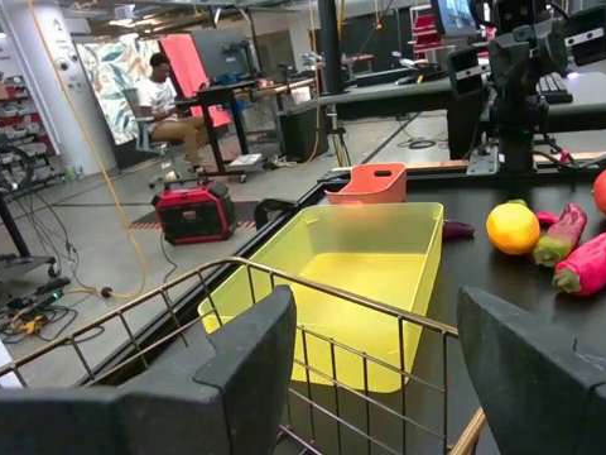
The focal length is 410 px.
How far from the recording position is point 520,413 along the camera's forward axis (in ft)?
0.235

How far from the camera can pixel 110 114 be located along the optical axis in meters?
5.630

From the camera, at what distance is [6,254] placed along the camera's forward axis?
3.380 m

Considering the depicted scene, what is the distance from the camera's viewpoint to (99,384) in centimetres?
38.8

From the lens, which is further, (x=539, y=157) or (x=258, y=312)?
(x=539, y=157)

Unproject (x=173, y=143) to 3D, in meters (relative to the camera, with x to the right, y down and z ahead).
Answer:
(-1.480, -0.970, 4.882)

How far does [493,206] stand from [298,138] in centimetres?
430.9

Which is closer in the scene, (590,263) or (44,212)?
(590,263)

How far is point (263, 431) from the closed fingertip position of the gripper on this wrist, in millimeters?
45

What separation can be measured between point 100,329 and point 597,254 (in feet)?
7.888

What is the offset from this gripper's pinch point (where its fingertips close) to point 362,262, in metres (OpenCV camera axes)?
(0.058, 0.025, 0.413)

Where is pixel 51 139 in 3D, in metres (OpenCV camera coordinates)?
(-3.250, -1.138, 5.600)

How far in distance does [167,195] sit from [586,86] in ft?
8.846

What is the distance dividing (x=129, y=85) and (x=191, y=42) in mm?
1712

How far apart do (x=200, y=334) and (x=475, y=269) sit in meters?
0.314

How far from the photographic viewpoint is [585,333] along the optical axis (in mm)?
326

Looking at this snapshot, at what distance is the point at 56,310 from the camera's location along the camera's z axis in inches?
103.26

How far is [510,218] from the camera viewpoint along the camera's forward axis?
1.460ft

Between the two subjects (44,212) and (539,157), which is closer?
(539,157)

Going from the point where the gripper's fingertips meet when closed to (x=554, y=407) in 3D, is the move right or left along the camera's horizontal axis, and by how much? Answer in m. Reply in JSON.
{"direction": "right", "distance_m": 0.020}

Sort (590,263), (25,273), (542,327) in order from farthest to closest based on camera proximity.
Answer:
(25,273) → (590,263) → (542,327)

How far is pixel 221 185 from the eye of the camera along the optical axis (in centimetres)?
316.1

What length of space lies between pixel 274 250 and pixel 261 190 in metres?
3.680

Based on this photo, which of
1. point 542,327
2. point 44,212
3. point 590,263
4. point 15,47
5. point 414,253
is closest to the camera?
point 542,327

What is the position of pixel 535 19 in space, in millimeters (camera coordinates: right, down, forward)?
(296, -264, 492)

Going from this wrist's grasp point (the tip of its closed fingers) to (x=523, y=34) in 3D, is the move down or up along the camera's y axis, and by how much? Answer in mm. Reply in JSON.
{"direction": "up", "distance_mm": 260}

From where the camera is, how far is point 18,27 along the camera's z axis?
17.090 feet
